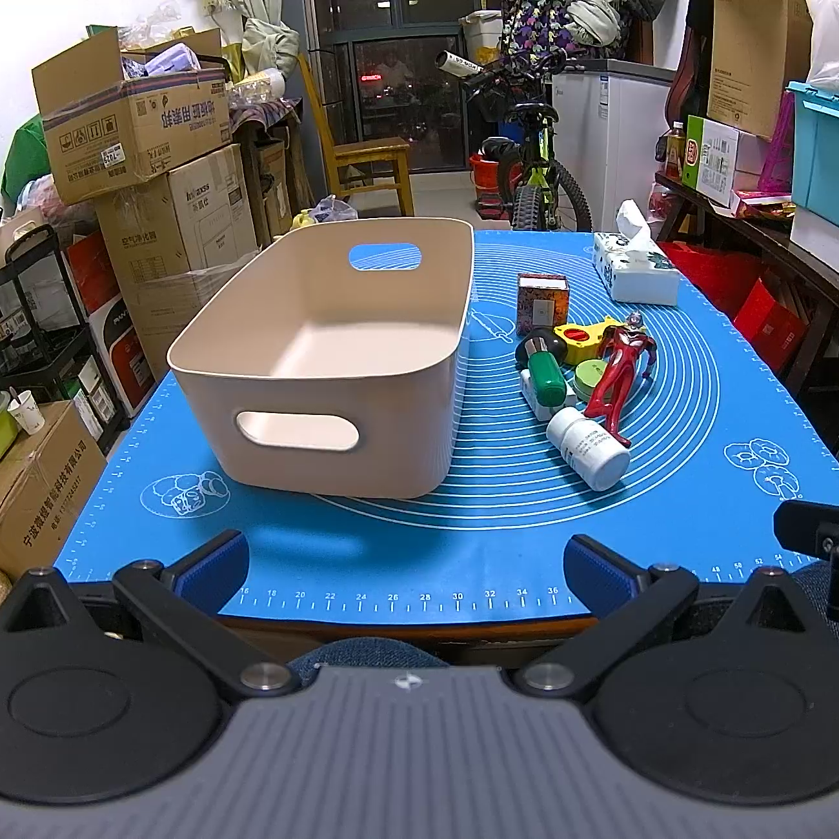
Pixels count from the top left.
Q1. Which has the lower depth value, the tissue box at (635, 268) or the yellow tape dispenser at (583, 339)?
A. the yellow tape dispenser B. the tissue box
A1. A

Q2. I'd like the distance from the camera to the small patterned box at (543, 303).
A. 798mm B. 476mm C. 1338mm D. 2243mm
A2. B

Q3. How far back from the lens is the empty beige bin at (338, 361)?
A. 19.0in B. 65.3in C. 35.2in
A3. A

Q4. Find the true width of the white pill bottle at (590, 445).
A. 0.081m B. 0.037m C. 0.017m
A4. B

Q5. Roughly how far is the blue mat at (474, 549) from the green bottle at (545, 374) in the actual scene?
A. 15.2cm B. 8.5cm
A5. A

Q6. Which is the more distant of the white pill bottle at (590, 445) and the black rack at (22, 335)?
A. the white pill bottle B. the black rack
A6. B

